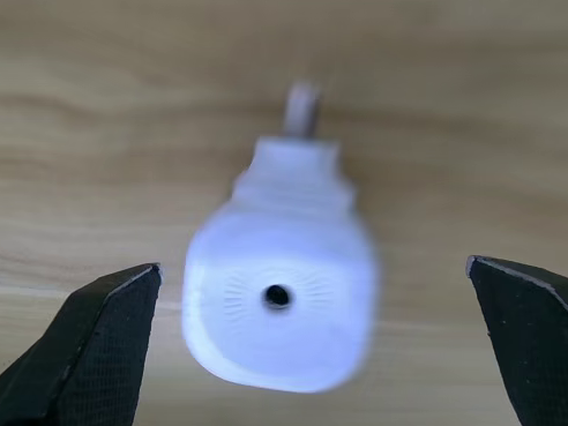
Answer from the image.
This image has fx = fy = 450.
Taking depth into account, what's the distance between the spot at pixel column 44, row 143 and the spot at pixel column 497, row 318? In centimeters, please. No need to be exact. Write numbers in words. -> sixteen centimetres
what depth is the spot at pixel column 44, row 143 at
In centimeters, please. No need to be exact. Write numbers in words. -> seventeen centimetres
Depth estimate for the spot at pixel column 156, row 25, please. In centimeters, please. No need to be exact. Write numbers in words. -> sixteen centimetres
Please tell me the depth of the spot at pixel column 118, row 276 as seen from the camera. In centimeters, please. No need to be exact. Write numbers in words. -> nine centimetres
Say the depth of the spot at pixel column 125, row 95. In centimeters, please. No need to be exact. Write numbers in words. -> sixteen centimetres
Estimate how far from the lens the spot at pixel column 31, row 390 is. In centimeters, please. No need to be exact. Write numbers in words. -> six centimetres
